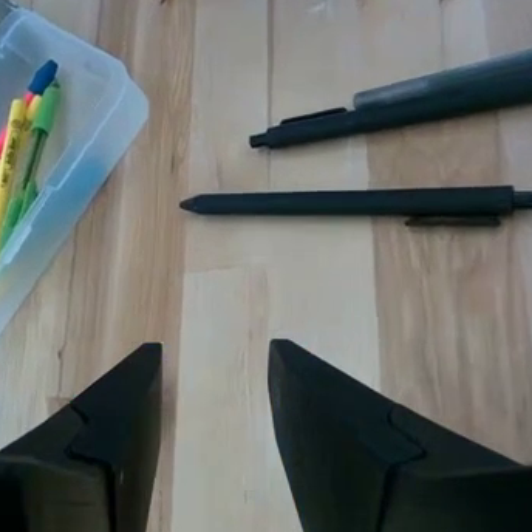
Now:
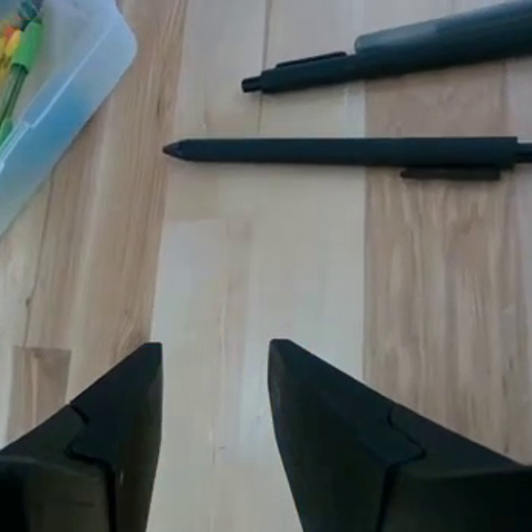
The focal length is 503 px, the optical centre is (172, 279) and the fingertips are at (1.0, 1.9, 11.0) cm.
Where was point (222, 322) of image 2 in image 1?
[245, 368]
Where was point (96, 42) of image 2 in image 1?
[112, 105]
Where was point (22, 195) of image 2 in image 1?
[48, 253]
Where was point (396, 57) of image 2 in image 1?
[393, 112]
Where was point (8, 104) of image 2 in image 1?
[31, 166]
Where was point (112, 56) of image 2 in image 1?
[126, 118]
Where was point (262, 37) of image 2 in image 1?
[265, 95]
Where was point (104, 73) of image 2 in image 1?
[119, 135]
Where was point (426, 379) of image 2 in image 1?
[443, 417]
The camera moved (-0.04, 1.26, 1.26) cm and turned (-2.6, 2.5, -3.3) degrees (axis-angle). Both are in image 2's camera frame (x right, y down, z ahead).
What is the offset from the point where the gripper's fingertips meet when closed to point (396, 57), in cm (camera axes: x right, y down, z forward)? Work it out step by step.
In image 1: (393, 112)
Lens distortion: small
With the camera's turn undone = (393, 112) rotated by (2.6, -2.5, 3.3) degrees = (380, 102)
Disparity in y = 102 - 57 = 45 px
Pixels from centre = 102 - 279 = -177 px
Depth = (focal length · move down - pixels from centre · move ahead) / disparity = (503 · 1.26 - (-177) · 1.26) / 45 = (633.78 - (-223.02)) / 45 = 856.8 / 45 = 19.0 cm
Right of the camera ≈ 8.6 cm
Down from the camera ≈ -8.5 cm
From the fingertips = (right, down, depth) - fingertips = (8.6, -8.5, 19.0) - (1.0, 1.9, 11.0) = (7.6, -10.4, 8.0) cm
Would the fingertips close on that exact spot? no
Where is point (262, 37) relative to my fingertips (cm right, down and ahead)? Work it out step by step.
In image 1: (265, 95)
Lens distortion: small
With the camera's turn undone = (265, 95) rotated by (2.6, -2.5, 3.3) degrees = (255, 75)
Disparity in y = 75 - 37 = 38 px
Pixels from centre = 75 - 279 = -204 px
Depth = (focal length · move down - pixels from centre · move ahead) / disparity = (503 · 1.26 - (-204) · 1.26) / 38 = (633.78 - (-257.04)) / 38 = 890.82 / 38 = 23.4 cm
Right of the camera = (x - centre x) · depth / focal length = (262 - 172) · 23.4 / 503 = 4.2 cm
Down from the camera = (y - centre y) · depth / focal length = (37 - 279) · 23.4 / 503 = -11.3 cm
From the fingertips = (right, down, depth) - fingertips = (4.2, -11.3, 23.4) - (1.0, 1.9, 11.0) = (3.2, -13.2, 12.4) cm
Would the fingertips close on that exact spot? no
